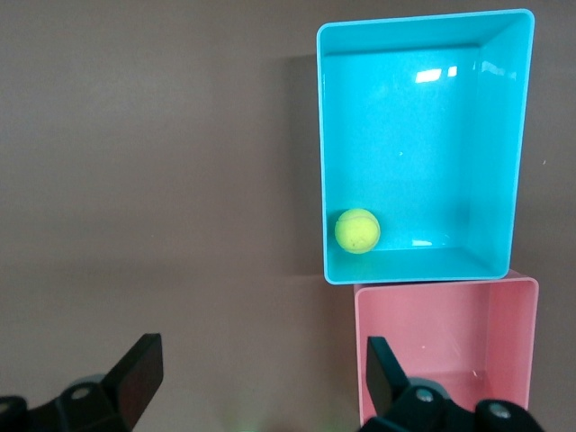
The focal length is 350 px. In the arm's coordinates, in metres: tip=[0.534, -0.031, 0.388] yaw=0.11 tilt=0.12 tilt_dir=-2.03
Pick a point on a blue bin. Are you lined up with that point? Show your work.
Blue bin: pixel (420, 266)
Going straight down, the gripper lands at: (296, 202)
Gap right in the image: about 0.179 m
Gap up in the image: about -0.082 m
Image right, in the arm's axes = (cos(yaw), sin(yaw)) = (cos(0.11), sin(0.11)) = (0.994, 0.110)
Image up, in the arm's axes = (-sin(yaw), cos(yaw)) = (-0.110, 0.994)
Move = gap right * image right + gap up * image up = 0.179 * (0.994, 0.110) + (-0.082) * (-0.110, 0.994) = (0.187, -0.062) m
Goal = tip + move = (0.534, -0.031) + (0.187, -0.062) = (0.721, -0.093) m
Length of the move = sqrt(0.187^2 + (-0.062)^2) = 0.197 m
Lined up (within 0.02 m)? 0.197 >= 0.02, so no
